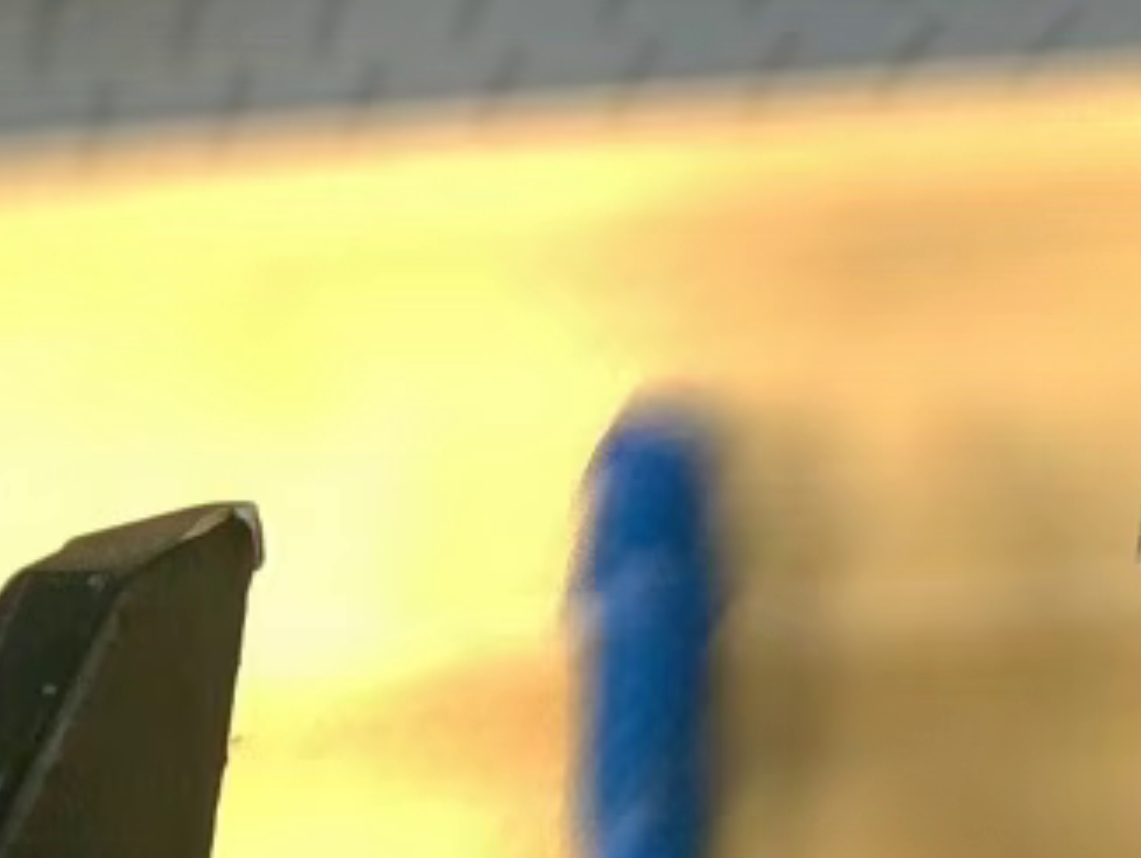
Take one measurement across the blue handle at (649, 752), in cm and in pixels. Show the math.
Physical size ≈ 1.9 cm
Endpoints: (577, 752), (710, 753)
Size in pixels = √((710 − 577)² + (753 − 752)²) = 133 px
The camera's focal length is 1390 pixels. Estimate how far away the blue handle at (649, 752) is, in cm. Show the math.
Depth = focal length × physical size ÷ size in pixels = 1390 × 1.9 ÷ 133 = 19.9 cm
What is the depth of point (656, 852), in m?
0.18
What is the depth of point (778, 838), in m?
0.19
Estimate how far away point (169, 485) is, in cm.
23.7
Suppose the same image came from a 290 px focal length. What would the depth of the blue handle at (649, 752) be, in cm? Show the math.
Depth = focal length × physical size ÷ size in pixels = 290 × 1.9 ÷ 133 = 4.1 cm
